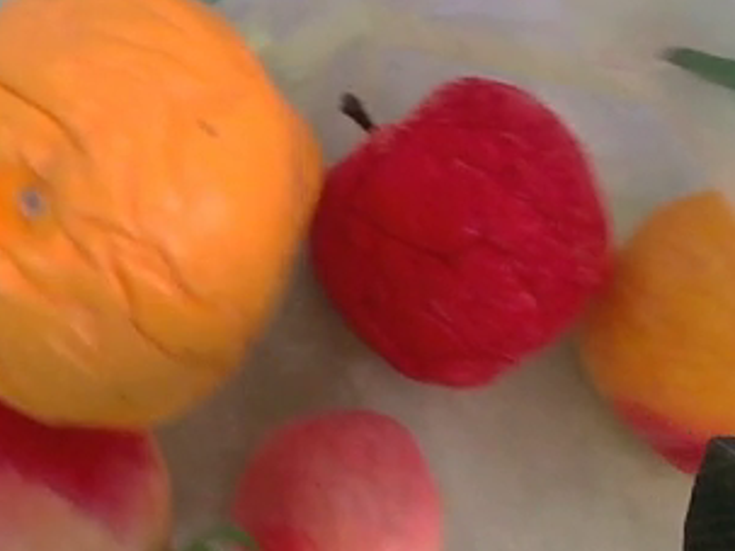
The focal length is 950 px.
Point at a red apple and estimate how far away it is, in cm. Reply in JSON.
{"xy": [459, 229], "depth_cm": 19.1}
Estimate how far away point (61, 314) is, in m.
0.138
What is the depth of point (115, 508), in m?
0.155
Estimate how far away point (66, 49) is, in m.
0.151
